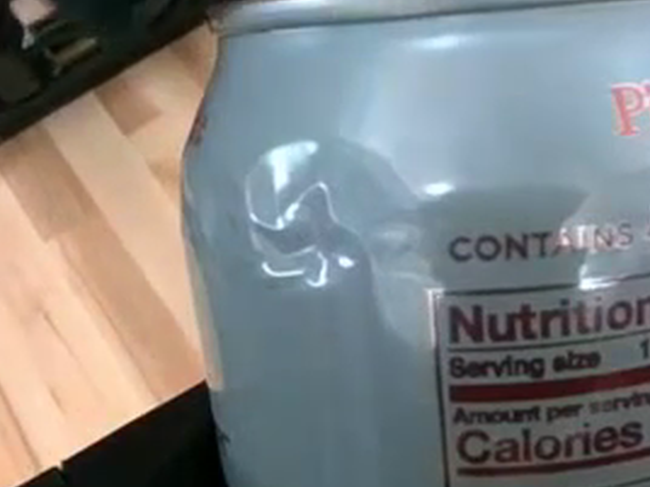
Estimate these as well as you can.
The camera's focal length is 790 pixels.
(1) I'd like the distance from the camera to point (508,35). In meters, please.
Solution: 0.068
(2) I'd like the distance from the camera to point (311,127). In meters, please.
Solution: 0.071
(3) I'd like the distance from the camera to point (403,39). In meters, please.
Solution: 0.070
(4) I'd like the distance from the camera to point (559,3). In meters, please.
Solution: 0.068
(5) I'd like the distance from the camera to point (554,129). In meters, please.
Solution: 0.065
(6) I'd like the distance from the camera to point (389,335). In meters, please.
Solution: 0.068
